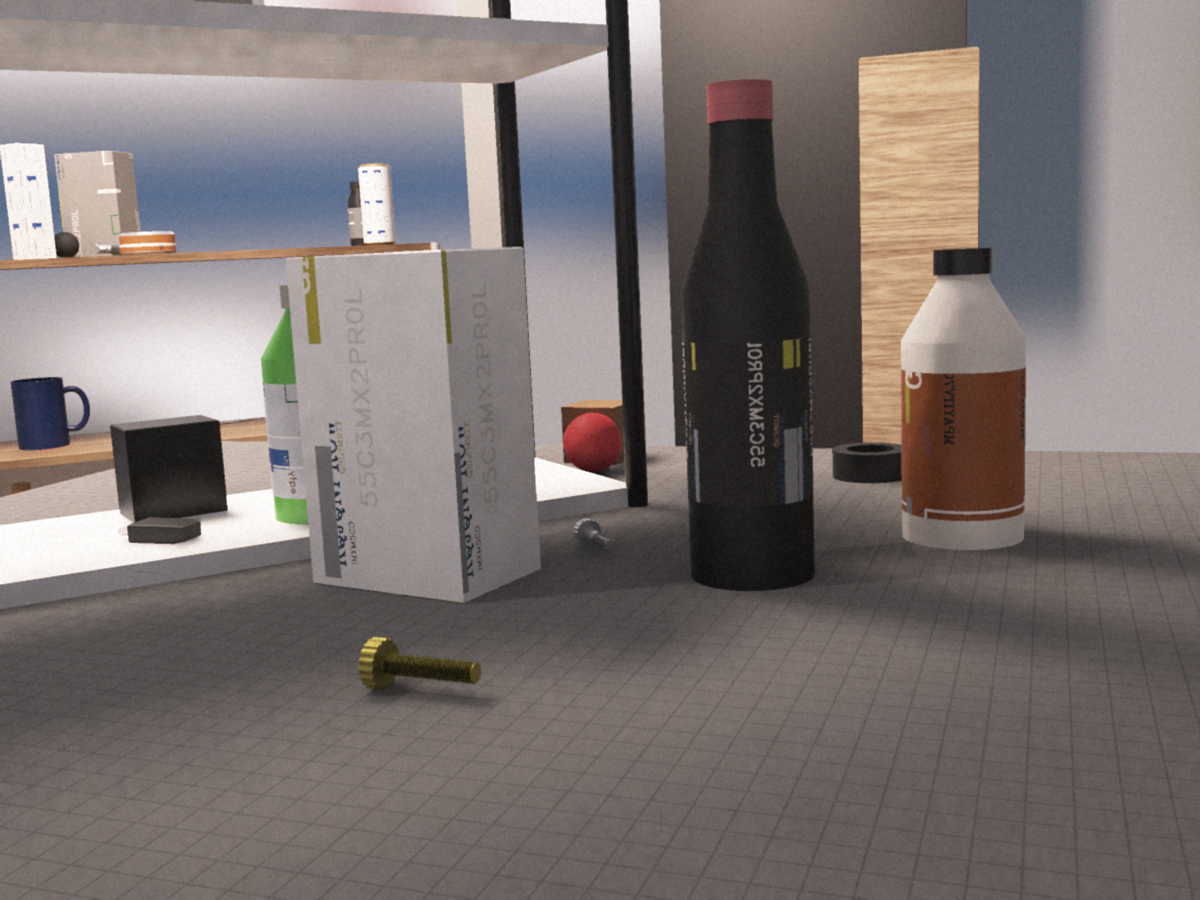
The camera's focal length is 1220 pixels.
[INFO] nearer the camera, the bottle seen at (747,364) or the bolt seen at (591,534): the bottle
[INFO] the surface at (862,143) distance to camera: 2.580 m
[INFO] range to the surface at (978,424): 0.613 m
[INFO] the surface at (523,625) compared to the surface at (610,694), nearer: the surface at (610,694)
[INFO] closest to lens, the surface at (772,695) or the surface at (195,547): the surface at (772,695)
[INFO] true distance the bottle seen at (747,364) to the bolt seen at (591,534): 0.154 m
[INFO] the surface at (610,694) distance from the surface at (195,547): 0.306 m
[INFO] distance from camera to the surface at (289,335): 0.691 m
